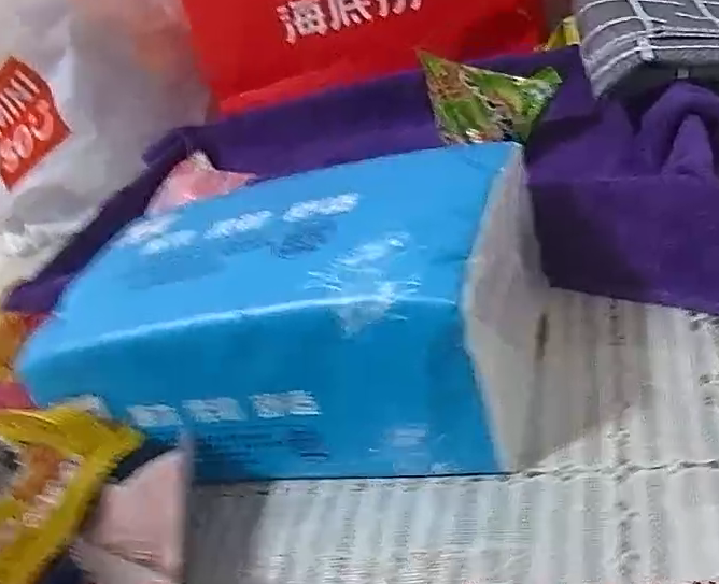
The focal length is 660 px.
How much more remote from the camera is pixel 581,355 than pixel 503,447? (Unit: mm) Leave out the unit. 33
Out of pixel 287,404 and pixel 109,227, which one is the farther away? pixel 109,227
Would you say pixel 95,47 is behind pixel 431,369, depth-wise, from the camera's view? (yes/no) Yes
Pixel 430,565 closer than 300 millimeters to the lens? (yes/no) Yes
